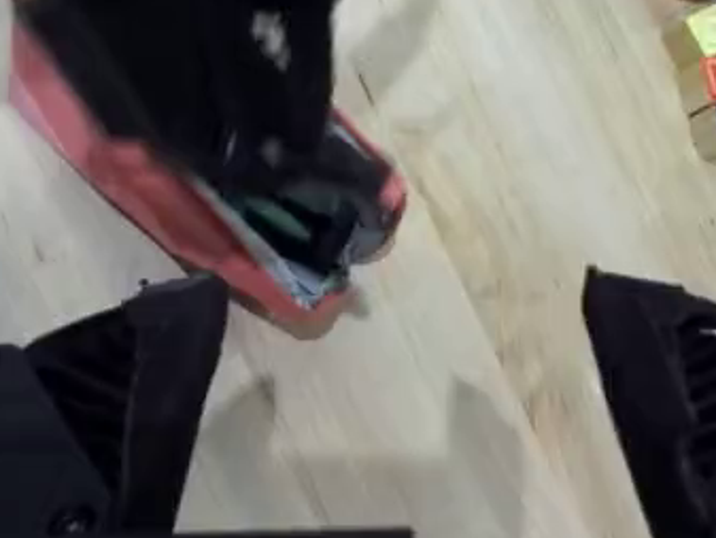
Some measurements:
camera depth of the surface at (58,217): 44.1 cm.
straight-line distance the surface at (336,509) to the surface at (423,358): 9.8 cm.
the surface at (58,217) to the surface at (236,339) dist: 11.9 cm.
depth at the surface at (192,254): 39.3 cm.
